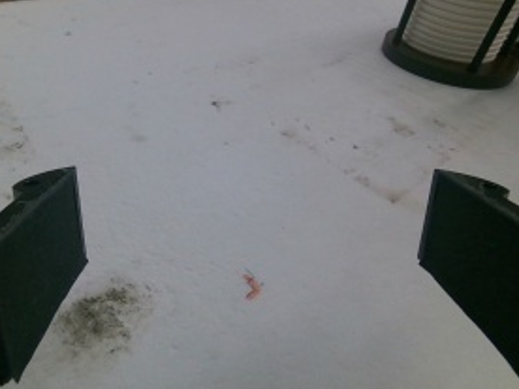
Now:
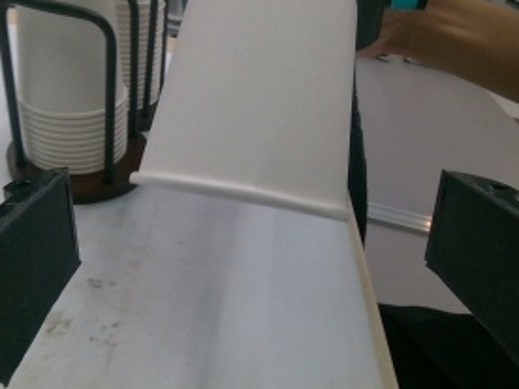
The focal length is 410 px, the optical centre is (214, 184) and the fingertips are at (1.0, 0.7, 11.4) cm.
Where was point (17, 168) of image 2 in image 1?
[394, 44]
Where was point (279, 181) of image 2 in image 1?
out of view
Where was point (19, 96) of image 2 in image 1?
out of view
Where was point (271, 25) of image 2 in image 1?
out of view
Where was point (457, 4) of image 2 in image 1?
out of view
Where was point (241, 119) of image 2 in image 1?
out of view
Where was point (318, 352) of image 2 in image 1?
out of view
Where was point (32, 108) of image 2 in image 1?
out of view
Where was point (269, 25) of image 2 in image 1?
out of view
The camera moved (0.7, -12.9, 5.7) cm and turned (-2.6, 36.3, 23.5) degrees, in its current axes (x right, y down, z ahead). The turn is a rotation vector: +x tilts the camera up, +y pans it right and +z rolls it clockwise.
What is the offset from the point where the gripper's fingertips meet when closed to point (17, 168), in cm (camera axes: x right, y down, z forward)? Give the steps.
In image 1: (394, 44)
Lens distortion: small
Without the rotation = (394, 44) rotated by (2.6, -36.3, -23.5) degrees = (56, 20)
Parallax in y = 20 - 168 = -148 px
Pixels from centre = 20 - 184 = -164 px
Depth = (focal length × move down - pixels from centre × move ahead) / parallax = (410 × (-12.9) - (-164) × 5.7) / (-148) = (-5289 - (-934.8)) / (-148) = -4354.2 / (-148) = 29.4 cm
Right of the camera = (x - centre x) × depth / focal length = (17 - 214) × 29.4 / 410 = -14.1 cm
Down from the camera = (y - centre y) × depth / focal length = (168 - 184) × 29.4 / 410 = -1.1 cm
Offset = (right, down, depth) - fingertips = (-14.1, -1.1, 29.4) - (1.0, 0.7, 11.4) = (-15.1, -1.8, 18.0) cm
Is that point where the fingertips would close? no
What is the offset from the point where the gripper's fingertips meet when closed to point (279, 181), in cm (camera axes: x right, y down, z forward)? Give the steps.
In image 1: out of view, so can't triangulate
Depth by eye ≈ 11.6 cm
Right of the camera = (x - centre x) × depth / focal length = (279 - 214) × 11.6 / 410 = 1.8 cm
Down from the camera = (y - centre y) × depth / focal length = (181 - 184) × 11.6 / 410 = -0.1 cm
Offset = (right, down, depth) - fingertips = (1.8, -0.1, 11.6) - (1.0, 0.7, 11.4) = (0.8, -0.8, 0.2) cm
Is that point where the fingertips would close? yes
